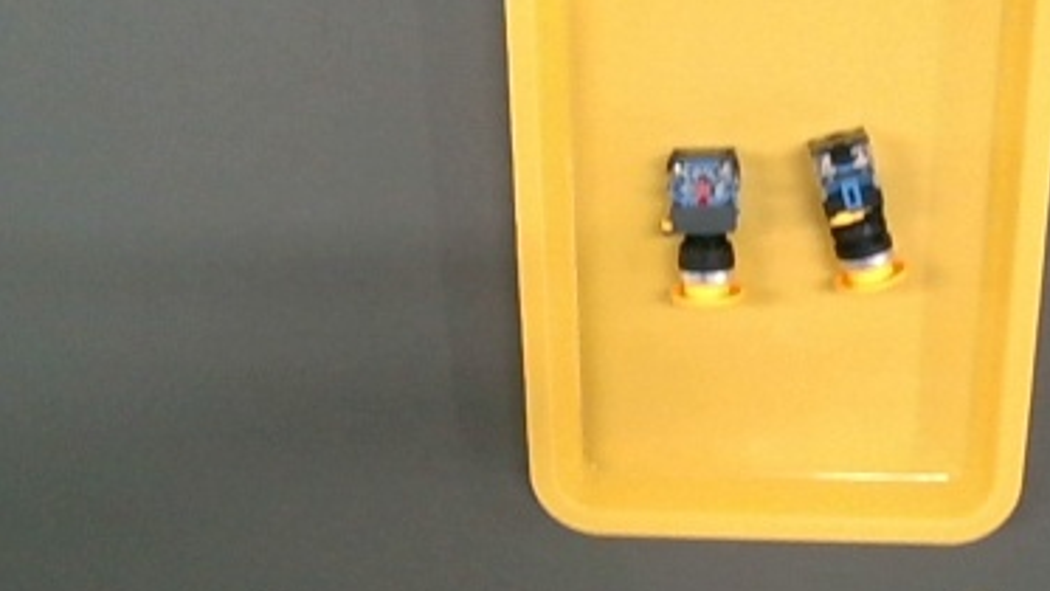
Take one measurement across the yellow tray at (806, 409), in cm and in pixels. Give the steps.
Actual span ≈ 26.6 cm
Edge pixels: (516, 223), (1045, 223)
Span in the image = 1045 - 516 = 529 px
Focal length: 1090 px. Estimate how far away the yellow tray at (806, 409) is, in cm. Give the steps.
Distance = focal length * actual span / span in the image = 1090 * 26.6 / 529 = 54.8 cm
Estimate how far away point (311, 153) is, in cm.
58.3
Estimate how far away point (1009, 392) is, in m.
0.572
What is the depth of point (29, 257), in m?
0.613
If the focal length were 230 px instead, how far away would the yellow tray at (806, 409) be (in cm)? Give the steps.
Distance = focal length * actual span / span in the image = 230 * 26.6 / 529 = 11.6 cm
